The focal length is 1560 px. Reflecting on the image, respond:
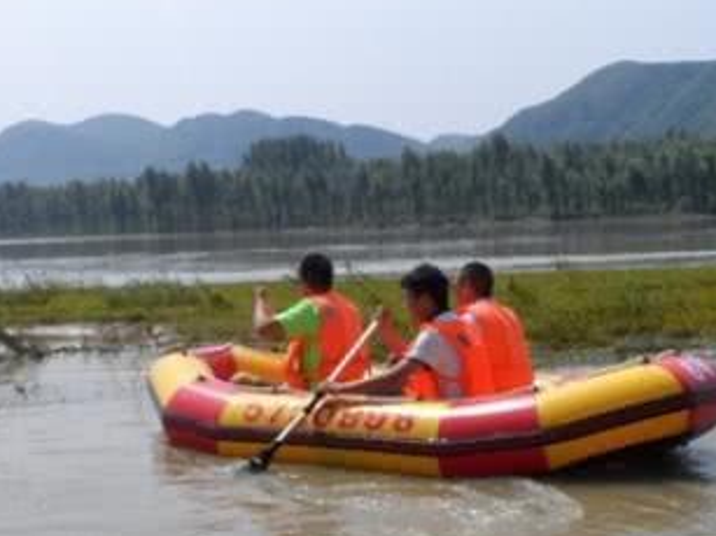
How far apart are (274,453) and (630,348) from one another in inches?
253

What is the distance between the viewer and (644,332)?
17546 millimetres

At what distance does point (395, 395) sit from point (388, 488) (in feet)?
3.42

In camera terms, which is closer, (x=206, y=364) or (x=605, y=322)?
(x=206, y=364)

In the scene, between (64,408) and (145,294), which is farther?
(145,294)

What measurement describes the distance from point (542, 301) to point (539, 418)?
11.1 metres

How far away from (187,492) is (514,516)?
7.73 feet

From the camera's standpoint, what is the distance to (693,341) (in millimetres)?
16898

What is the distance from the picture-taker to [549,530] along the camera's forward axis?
8.51 m

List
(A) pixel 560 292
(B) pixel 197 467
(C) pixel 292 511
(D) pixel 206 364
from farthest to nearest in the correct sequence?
(A) pixel 560 292, (D) pixel 206 364, (B) pixel 197 467, (C) pixel 292 511

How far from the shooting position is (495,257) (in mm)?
43967

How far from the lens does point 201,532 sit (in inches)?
349

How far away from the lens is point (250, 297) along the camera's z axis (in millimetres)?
25094

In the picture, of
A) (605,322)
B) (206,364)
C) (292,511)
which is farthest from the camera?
(605,322)

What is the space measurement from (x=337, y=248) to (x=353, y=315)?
55.9 m

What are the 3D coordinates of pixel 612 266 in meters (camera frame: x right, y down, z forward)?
(5.13, -0.02, 31.66)

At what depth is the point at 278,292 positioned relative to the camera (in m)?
25.3

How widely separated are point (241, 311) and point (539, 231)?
5520cm

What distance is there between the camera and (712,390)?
392 inches

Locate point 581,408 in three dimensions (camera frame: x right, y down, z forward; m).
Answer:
(1.41, 0.89, 9.80)

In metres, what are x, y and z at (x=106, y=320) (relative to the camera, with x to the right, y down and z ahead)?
(-3.70, 0.77, 22.76)

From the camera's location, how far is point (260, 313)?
12.2 metres

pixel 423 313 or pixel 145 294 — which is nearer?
pixel 423 313
